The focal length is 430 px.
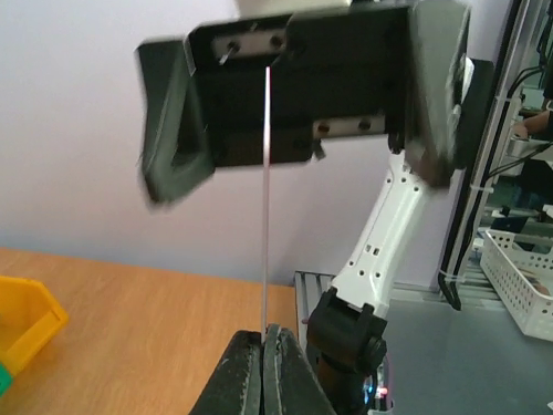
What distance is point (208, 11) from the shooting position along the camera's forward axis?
67.6 centimetres

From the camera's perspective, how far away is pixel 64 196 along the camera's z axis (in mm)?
790

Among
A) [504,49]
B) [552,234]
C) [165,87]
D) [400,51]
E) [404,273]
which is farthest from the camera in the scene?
[552,234]

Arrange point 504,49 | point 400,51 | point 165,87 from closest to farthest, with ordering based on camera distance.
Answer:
1. point 165,87
2. point 400,51
3. point 504,49

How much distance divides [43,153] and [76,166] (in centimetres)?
6.4

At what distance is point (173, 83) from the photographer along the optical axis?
159 mm

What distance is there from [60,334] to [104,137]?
338 mm

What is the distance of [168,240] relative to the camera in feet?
2.68

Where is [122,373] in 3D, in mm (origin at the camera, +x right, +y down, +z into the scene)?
(-202, 216, 558)

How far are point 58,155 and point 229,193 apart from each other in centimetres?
31.8

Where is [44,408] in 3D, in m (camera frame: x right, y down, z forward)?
(-0.268, 0.233, 0.490)

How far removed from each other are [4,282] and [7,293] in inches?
0.66

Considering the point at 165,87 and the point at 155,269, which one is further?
the point at 155,269

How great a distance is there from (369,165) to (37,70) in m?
0.60

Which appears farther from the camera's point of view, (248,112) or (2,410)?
(2,410)

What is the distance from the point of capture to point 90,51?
27.57 inches

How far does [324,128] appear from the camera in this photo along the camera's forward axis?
20.8 cm

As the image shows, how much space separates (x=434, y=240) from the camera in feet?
2.74

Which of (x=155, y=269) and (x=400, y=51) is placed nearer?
(x=400, y=51)

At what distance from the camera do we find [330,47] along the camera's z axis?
180 millimetres

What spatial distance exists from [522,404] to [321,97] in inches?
23.84

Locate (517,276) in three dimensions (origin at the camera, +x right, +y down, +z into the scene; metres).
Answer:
(0.436, 0.124, 0.800)

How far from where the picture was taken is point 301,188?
0.79 metres
